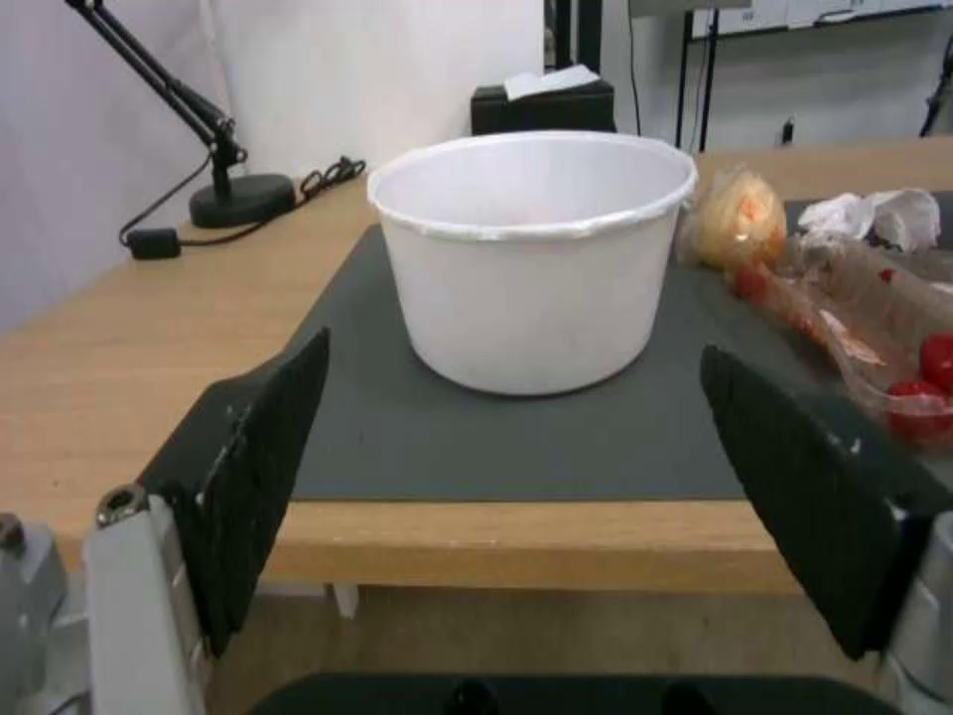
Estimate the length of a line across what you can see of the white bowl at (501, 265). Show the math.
True size ≈ 17.2 cm
Edges: (394, 273), (669, 254)
Size in pixels = √((669 - 394)² + (273 - 254)²) = 276 px
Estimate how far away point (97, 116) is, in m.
0.809
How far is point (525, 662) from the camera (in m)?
1.031
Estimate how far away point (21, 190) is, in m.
0.870
